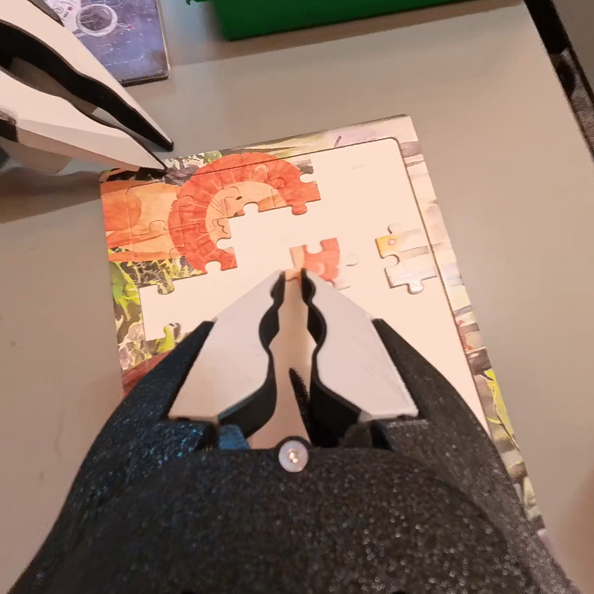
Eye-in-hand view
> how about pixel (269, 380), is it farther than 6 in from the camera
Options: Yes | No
No
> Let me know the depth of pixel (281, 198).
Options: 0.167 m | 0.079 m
0.167 m
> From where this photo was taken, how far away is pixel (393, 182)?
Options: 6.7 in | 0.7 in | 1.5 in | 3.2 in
6.7 in
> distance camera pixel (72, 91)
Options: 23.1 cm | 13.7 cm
13.7 cm
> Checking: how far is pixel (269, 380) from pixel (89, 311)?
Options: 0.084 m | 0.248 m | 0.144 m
0.144 m
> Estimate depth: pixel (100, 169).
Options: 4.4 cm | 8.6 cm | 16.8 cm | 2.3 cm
16.8 cm
